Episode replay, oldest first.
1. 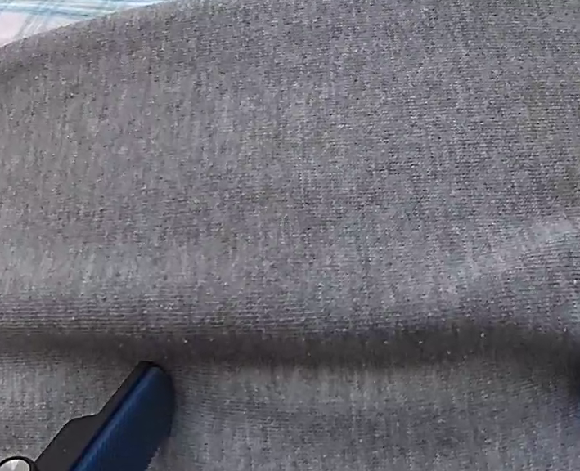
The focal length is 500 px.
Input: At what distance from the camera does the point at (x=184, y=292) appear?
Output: Depth: 4.9 in.
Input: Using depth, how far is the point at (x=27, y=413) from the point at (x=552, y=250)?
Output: Around 5.7 in, point to point.
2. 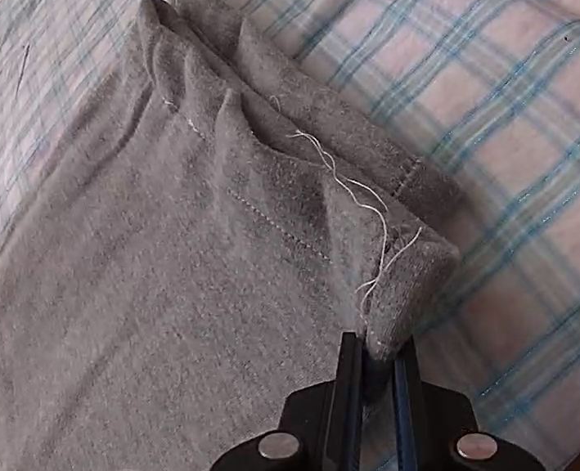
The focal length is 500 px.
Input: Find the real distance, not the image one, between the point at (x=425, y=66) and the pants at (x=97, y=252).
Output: Close to 6.7 in.
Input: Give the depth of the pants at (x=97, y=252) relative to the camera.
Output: I'd say 9.2 in.
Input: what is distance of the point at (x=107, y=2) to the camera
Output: 15.1 in or so.
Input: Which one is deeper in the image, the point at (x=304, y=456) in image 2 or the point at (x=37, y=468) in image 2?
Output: That's the point at (x=37, y=468) in image 2.
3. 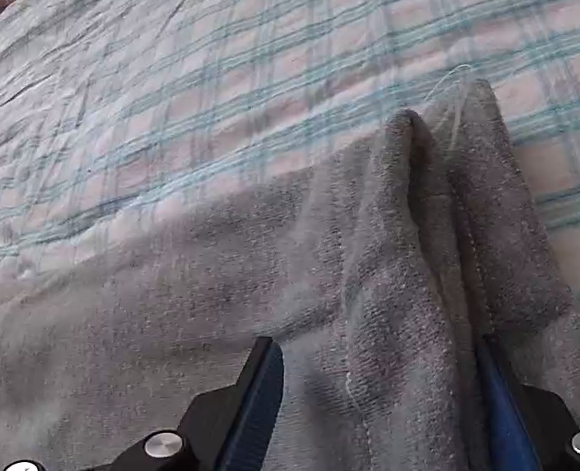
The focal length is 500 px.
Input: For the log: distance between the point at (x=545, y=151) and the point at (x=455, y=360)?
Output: approx 3.5 in
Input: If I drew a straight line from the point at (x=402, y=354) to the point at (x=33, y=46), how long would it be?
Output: Estimated: 23.0 in.
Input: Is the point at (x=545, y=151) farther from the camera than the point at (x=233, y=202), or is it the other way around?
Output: Probably the point at (x=233, y=202).
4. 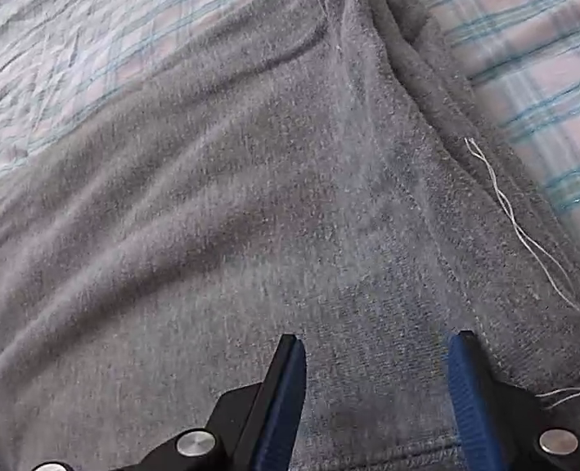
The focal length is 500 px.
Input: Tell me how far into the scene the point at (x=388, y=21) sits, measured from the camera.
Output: The depth is 6.9 in.
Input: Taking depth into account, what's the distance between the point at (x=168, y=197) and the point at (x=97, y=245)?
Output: They're about 1.8 in apart.
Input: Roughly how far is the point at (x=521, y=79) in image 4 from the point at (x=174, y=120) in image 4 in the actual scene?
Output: About 6.4 in apart.
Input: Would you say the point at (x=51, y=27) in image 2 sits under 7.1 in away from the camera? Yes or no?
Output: No.
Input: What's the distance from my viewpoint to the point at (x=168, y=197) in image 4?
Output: The camera is 8.7 in from the point at (x=168, y=197) in image 4.
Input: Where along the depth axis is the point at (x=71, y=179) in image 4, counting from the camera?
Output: Depth: 10.4 in.
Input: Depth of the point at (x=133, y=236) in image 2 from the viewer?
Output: The point at (x=133, y=236) in image 2 sits about 8.7 in away.
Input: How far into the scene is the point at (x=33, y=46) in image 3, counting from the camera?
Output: Its depth is about 20.4 in.
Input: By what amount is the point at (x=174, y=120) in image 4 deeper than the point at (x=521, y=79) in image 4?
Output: 3.0 in behind.
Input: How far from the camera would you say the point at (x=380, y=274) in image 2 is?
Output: Roughly 5.0 in.
